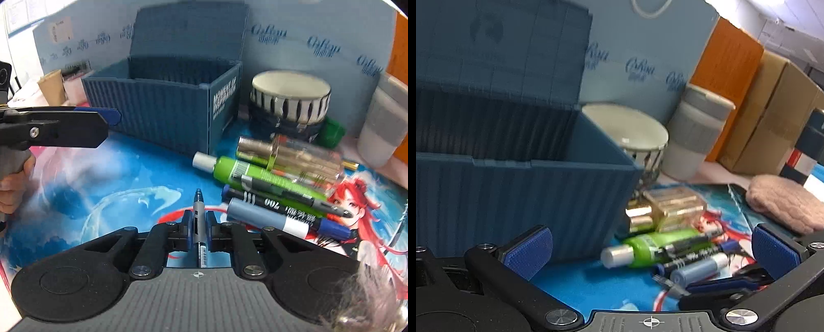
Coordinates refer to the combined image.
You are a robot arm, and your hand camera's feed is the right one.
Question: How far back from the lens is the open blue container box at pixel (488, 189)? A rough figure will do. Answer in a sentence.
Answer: The depth is 0.16 meters.

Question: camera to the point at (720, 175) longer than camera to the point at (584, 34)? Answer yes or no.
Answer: Yes.

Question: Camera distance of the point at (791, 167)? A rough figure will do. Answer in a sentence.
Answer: I'd say 0.60 meters.

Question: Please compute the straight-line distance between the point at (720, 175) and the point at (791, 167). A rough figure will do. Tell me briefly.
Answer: Somewhere around 0.17 meters.

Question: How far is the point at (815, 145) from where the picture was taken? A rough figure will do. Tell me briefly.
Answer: Close to 0.56 meters.

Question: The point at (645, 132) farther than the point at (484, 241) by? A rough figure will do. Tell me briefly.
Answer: by 0.18 meters

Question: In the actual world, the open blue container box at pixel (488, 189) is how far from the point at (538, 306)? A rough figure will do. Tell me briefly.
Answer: Close to 0.11 meters.

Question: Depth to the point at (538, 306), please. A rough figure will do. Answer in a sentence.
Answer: It's roughly 0.07 meters from the lens.

